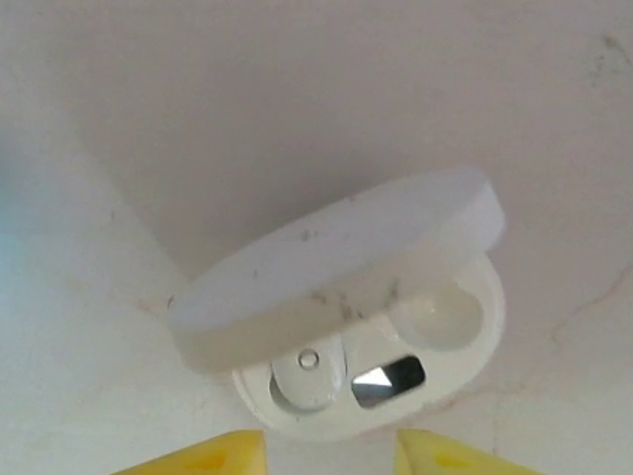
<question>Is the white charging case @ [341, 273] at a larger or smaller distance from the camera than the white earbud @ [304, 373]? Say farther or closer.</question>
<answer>Closer</answer>
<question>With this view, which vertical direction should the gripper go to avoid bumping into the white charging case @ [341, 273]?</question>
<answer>Down</answer>
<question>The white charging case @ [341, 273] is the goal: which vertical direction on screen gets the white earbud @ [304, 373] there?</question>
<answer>Up</answer>
